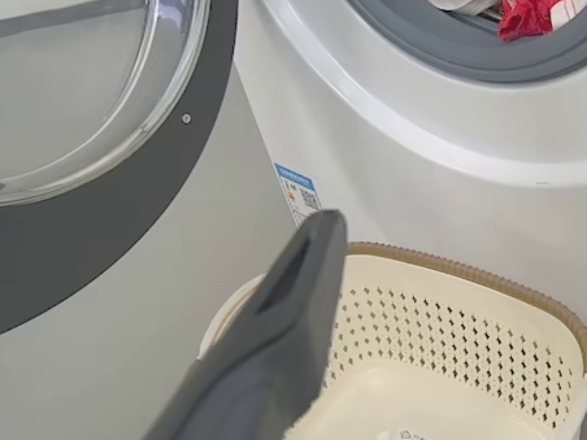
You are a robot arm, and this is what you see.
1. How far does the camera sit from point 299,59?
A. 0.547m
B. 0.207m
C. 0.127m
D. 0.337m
A
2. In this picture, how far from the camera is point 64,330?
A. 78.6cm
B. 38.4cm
A
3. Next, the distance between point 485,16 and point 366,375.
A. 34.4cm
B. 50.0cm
A
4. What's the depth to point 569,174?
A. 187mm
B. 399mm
B
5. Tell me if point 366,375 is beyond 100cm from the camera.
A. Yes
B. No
B
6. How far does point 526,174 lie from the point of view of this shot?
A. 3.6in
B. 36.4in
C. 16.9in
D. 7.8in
C
